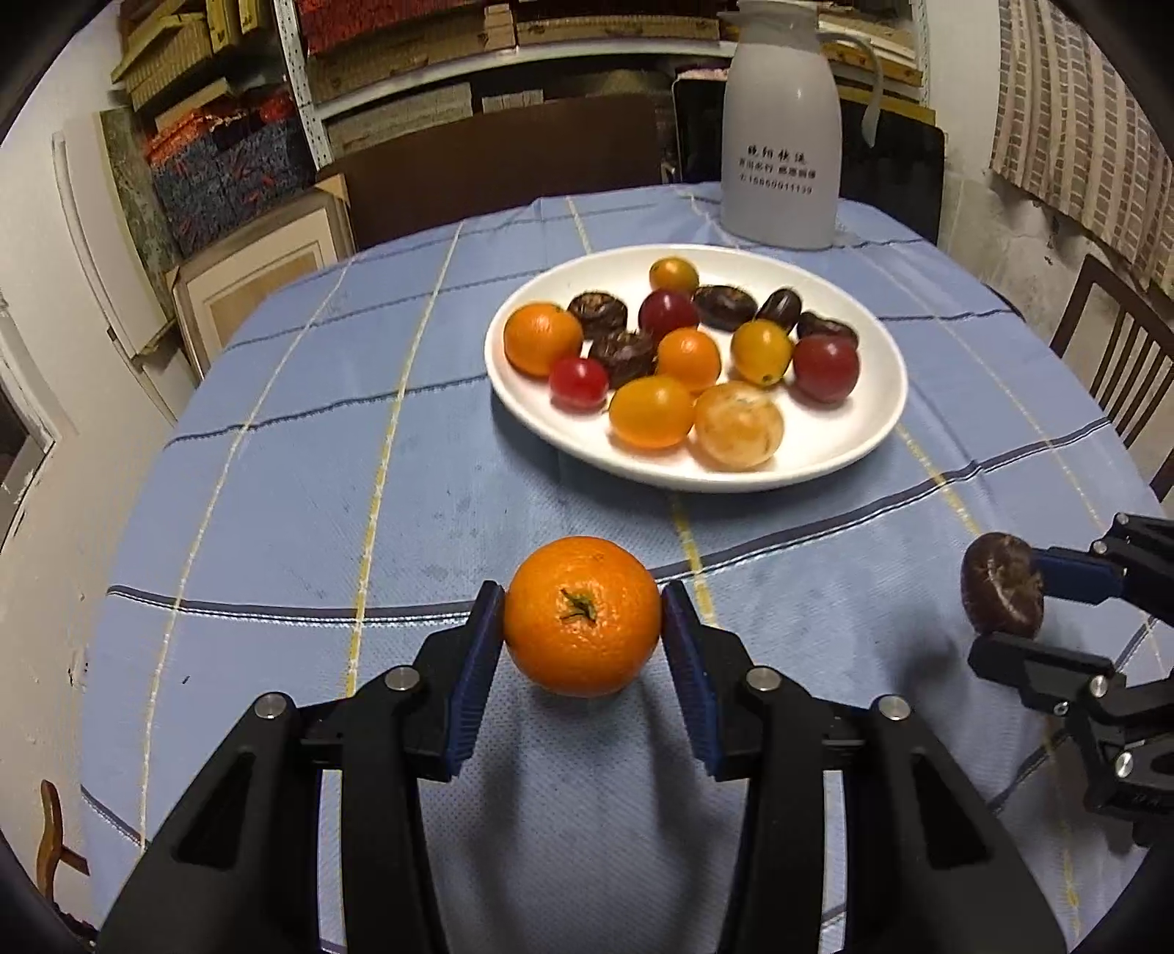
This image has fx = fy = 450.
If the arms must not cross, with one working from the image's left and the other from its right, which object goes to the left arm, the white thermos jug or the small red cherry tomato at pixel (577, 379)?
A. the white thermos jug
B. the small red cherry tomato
B

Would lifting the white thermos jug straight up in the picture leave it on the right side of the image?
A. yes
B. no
A

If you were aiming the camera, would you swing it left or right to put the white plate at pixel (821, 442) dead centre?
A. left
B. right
B

